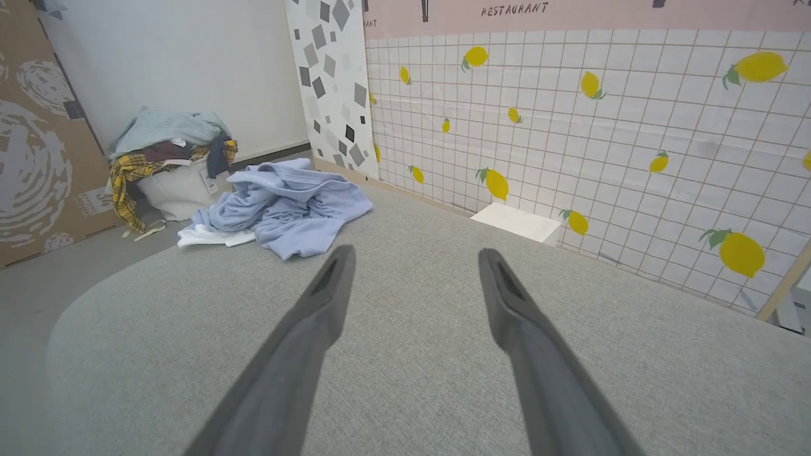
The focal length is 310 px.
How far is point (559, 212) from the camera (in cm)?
88.5
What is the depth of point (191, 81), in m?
1.52
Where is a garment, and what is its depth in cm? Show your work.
Pixel: (294, 201)
Opposite edges: (268, 248), (302, 158)
Size in the image = sqrt((302 - 268)**2 + (248 - 158)**2) = 96 px
Real size ~ 13.6 cm
Distance from the camera = focal length * real size / size in the image = 310 * 13.6 / 96 = 43.9 cm
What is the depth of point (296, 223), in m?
0.43
